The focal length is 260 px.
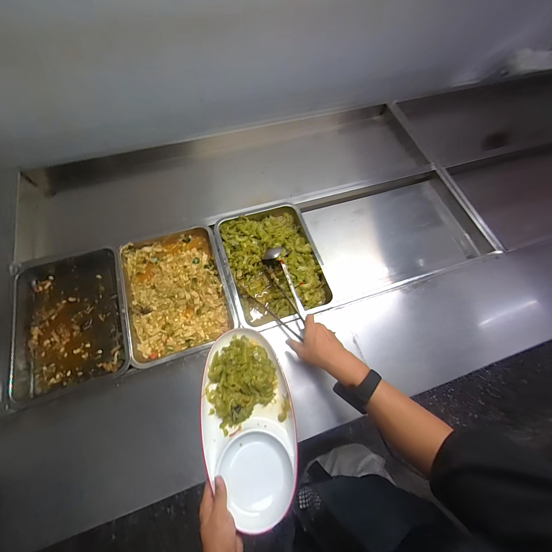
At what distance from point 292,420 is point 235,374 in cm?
14.6

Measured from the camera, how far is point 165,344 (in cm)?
63.8

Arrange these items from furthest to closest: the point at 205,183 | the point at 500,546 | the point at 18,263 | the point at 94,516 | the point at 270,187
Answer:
1. the point at 205,183
2. the point at 270,187
3. the point at 18,263
4. the point at 94,516
5. the point at 500,546

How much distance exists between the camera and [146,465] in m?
0.538

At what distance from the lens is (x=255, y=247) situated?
28.96 inches

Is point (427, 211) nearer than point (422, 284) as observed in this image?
No

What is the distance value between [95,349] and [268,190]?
2.353 ft

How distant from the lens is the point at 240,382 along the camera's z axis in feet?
1.727

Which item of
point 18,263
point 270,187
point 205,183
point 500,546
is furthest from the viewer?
point 205,183

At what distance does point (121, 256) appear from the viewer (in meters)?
0.714

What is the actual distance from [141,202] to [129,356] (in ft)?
2.239

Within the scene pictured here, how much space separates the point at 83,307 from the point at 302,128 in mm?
906

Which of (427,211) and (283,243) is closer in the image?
(283,243)

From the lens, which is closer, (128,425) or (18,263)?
(128,425)

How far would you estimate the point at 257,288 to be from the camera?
0.720 meters

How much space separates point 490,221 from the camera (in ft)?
4.610

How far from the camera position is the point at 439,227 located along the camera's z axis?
3.168 feet

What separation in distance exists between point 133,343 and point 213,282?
0.797 feet

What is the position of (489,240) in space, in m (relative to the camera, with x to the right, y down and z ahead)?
(0.695, -0.115, 0.834)

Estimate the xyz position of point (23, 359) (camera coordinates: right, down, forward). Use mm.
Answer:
(-600, 198, 608)

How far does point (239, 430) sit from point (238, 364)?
0.124 m

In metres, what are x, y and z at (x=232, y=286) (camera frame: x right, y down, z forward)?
(-0.114, 0.027, 0.681)

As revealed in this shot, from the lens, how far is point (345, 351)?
48.3 cm
